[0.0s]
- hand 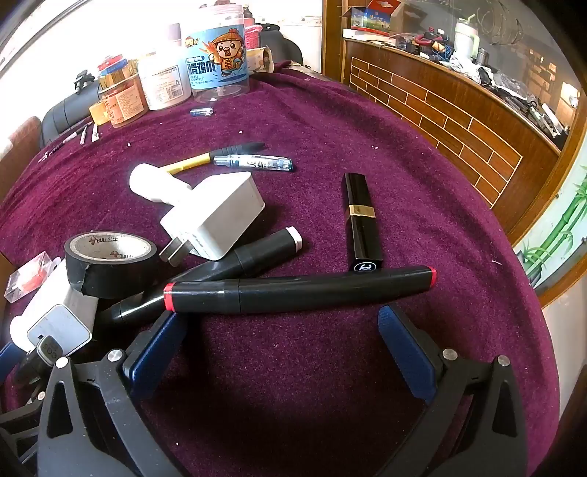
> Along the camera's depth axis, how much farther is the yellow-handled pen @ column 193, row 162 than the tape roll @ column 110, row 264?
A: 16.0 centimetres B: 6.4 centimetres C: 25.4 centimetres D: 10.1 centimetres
D
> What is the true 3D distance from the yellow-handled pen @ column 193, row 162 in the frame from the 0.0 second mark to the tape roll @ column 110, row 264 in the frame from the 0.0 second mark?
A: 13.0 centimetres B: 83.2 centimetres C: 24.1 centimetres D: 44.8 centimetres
A
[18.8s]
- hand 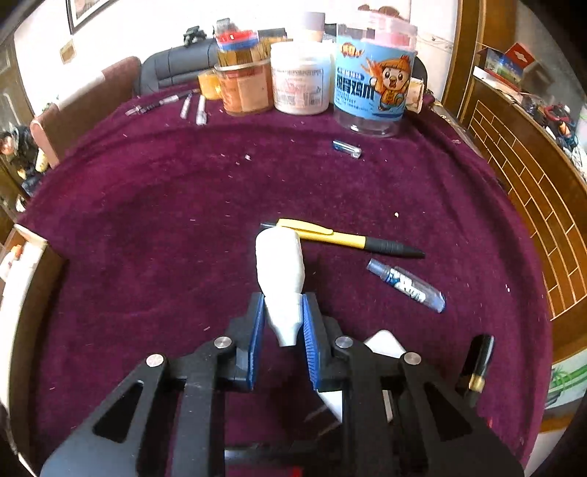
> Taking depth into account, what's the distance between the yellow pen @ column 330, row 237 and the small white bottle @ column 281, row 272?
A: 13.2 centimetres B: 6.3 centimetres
B
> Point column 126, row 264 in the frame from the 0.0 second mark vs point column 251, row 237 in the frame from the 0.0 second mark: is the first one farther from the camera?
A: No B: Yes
A
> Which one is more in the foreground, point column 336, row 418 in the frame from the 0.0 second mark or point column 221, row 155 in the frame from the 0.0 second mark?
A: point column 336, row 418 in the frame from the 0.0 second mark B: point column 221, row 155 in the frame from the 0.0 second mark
A
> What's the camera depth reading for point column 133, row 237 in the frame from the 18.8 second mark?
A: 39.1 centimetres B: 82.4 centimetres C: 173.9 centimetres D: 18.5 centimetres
D
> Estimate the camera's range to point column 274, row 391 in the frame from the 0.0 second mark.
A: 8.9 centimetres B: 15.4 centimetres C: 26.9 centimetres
A
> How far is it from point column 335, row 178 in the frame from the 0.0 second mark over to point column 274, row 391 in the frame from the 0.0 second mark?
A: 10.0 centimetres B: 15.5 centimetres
B
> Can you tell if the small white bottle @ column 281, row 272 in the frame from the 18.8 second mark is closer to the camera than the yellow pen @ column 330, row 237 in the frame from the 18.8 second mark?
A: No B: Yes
B
